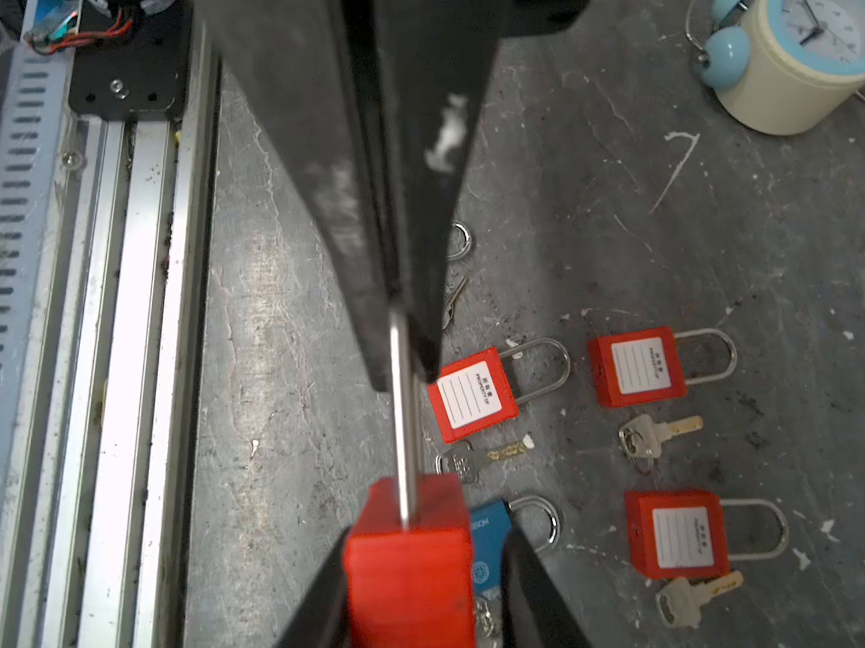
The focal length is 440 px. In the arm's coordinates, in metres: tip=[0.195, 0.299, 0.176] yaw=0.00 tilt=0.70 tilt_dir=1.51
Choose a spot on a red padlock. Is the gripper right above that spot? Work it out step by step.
Red padlock: pixel (638, 370)
Where the gripper would land: (429, 547)
Gap right in the picture ≈ 0.128 m
Gap up in the picture ≈ 0.046 m
Picture right, in the arm's axes = (cos(yaw), sin(yaw)) = (cos(0.00), sin(0.00)) = (1.000, 0.000)
Picture up, in the arm's axes = (-sin(yaw), cos(yaw)) = (0.000, 1.000)
Move = gap right × picture right + gap up × picture up = 0.128 × (1.000, 0.000) + 0.046 × (0.000, 1.000) = (0.128, 0.046) m
Target = tip + move = (0.195, 0.299) + (0.128, 0.046) = (0.323, 0.345) m
Length of the move = √(0.128² + 0.046²) = 0.136 m
Lined up (within 0.02 m)? 0.136 ≥ 0.02, so no
